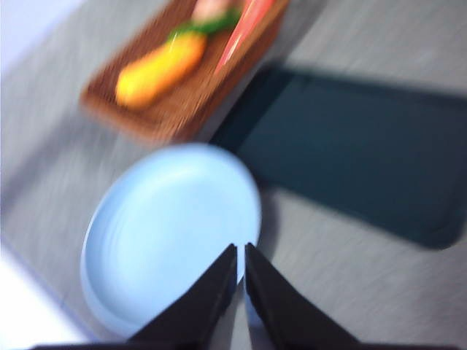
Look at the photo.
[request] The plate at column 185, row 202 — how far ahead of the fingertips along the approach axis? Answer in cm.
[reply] 23.5
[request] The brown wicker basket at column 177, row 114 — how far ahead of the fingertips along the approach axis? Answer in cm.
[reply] 26.2
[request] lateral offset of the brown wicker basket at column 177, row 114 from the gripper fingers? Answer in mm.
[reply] left 69
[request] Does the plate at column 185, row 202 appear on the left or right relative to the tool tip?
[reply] left
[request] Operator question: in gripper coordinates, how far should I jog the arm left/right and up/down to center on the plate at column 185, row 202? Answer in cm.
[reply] left 6.2 and down 9.4
